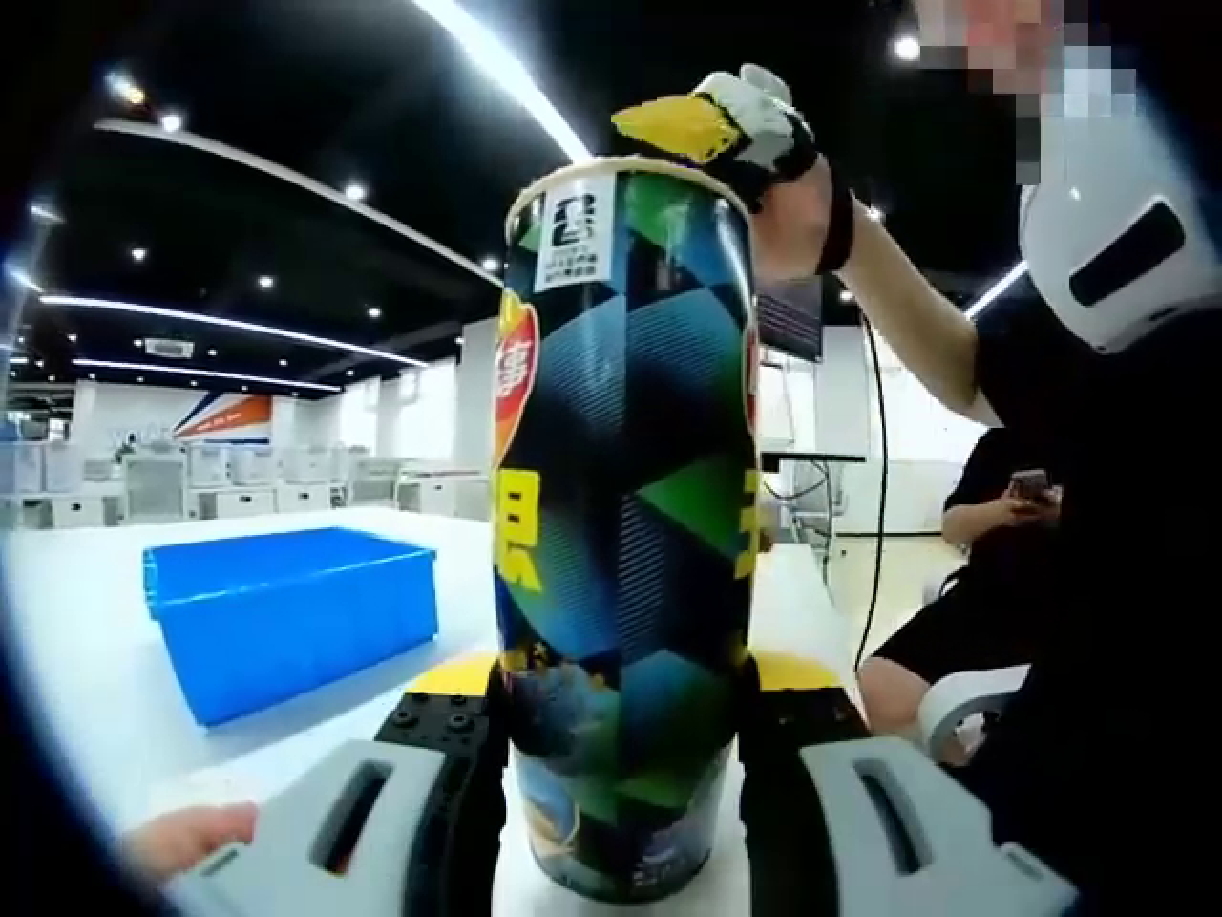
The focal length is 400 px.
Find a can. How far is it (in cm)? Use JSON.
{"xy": [625, 520], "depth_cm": 7.0}
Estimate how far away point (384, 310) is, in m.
3.866
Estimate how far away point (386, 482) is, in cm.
246.6
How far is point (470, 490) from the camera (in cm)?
331.3
